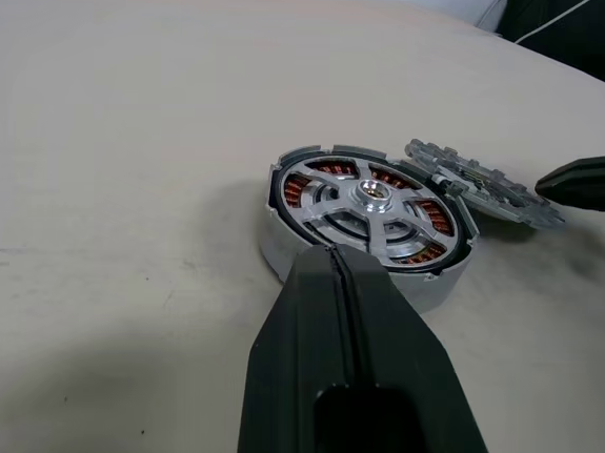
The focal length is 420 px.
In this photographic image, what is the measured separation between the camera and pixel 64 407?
115 millimetres

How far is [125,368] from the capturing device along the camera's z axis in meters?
0.13

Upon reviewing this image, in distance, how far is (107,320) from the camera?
0.14 meters

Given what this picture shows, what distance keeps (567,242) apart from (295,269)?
22.5 cm

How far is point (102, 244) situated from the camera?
165 millimetres

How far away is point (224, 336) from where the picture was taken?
0.14 metres

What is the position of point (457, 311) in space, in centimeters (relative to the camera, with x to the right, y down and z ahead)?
(6.7, 3.7, 18.2)

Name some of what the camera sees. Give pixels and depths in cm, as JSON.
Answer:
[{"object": "spoked rotor", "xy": [371, 192], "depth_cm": 17.5}]

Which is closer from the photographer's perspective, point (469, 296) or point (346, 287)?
point (346, 287)

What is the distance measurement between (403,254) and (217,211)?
0.09 metres

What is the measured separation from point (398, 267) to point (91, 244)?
0.12 metres

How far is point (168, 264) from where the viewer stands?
0.16 meters

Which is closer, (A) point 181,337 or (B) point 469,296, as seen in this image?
(A) point 181,337

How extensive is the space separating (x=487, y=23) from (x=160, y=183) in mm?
924

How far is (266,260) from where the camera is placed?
0.18 m

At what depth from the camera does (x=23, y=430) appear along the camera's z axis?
0.11m

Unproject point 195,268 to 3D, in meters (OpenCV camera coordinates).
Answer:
(-0.043, 0.017, 0.166)

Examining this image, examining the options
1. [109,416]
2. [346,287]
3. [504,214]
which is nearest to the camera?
[346,287]
